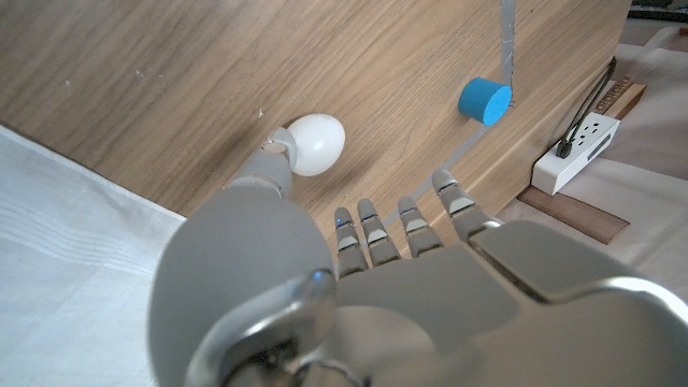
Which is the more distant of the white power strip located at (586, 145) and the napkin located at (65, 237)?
The white power strip
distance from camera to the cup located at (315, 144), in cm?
~18.0 centimeters
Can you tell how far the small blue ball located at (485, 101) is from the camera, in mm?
~256 millimeters
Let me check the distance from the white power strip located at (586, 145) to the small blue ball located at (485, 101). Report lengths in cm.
~37.0 centimeters
